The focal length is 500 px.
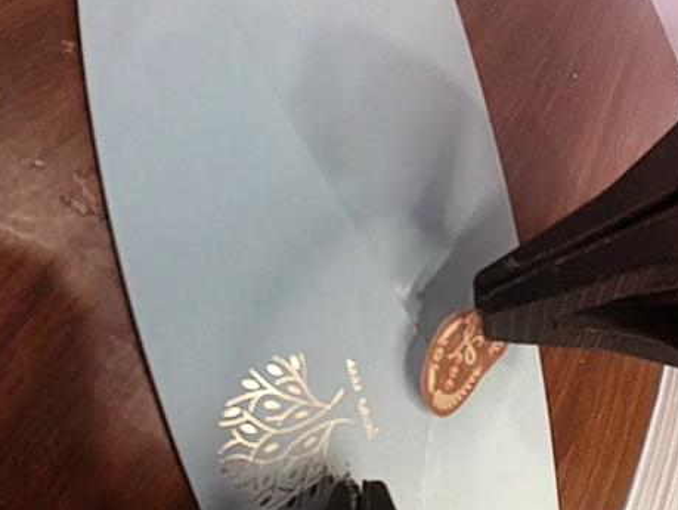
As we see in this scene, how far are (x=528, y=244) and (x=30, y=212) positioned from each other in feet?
0.30

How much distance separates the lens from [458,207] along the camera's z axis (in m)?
0.13

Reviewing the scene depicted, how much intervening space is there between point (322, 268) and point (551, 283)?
4.6 centimetres

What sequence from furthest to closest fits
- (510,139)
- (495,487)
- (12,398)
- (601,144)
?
(601,144) → (510,139) → (495,487) → (12,398)

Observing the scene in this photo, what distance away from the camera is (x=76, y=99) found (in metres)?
0.07

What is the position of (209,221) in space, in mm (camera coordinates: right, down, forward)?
(-23, -6, 86)

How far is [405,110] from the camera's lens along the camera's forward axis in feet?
0.40

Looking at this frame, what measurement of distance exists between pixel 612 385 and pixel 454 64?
0.15m

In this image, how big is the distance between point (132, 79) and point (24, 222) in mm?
31

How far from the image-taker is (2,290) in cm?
6.4

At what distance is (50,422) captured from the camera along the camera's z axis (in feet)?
0.22

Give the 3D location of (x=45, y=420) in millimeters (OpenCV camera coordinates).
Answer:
(-46, 26, 66)

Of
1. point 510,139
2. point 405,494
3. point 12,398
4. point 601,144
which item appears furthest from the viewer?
point 601,144

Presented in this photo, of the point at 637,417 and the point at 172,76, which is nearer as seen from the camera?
the point at 172,76

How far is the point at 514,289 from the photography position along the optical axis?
0.10 m

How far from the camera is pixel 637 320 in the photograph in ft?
0.33

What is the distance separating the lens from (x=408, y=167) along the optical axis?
0.12m

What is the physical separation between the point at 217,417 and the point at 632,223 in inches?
3.38

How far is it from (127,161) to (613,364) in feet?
0.66

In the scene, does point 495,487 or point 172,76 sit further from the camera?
point 495,487

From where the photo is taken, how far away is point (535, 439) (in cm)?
14.5

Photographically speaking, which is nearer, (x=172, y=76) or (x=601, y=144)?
(x=172, y=76)

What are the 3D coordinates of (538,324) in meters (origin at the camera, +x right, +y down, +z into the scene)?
(0.042, 0.015, 0.098)
